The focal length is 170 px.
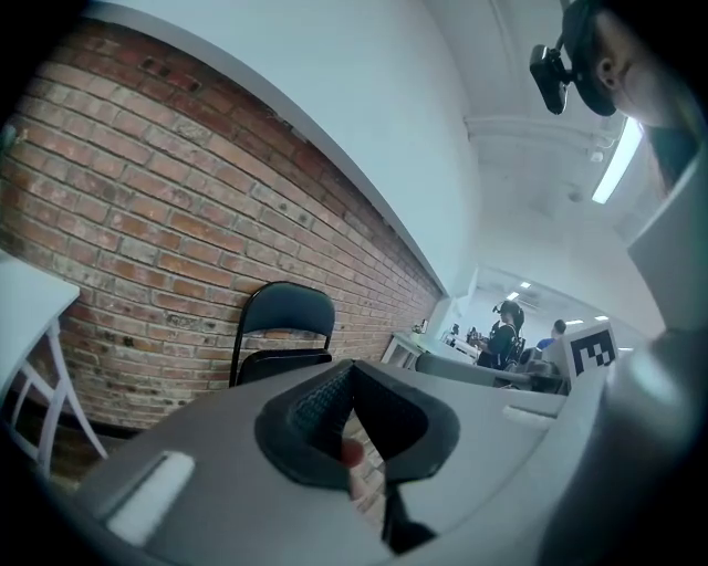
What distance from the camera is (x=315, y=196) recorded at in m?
0.576

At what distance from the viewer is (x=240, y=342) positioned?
1.550 ft

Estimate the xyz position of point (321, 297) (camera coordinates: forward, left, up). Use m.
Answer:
(0.719, 0.144, -0.081)

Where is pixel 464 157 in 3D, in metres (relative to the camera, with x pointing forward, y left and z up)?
(1.169, -1.008, 1.122)

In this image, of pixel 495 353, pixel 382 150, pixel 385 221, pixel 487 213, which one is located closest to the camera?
pixel 382 150

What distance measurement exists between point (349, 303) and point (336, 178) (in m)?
0.627

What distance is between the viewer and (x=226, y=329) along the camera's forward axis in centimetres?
49.6

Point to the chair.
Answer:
(283,332)

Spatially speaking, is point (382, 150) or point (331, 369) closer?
point (331, 369)

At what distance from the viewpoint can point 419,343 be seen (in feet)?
4.691

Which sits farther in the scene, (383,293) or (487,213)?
(487,213)

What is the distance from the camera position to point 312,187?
0.554 meters

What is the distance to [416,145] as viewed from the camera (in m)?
0.660

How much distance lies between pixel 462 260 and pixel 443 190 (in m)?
1.586

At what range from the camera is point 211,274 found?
1.375 ft

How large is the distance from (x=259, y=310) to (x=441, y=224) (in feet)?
4.275

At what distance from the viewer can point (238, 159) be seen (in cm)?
36.1

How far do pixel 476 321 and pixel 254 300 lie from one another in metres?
5.840
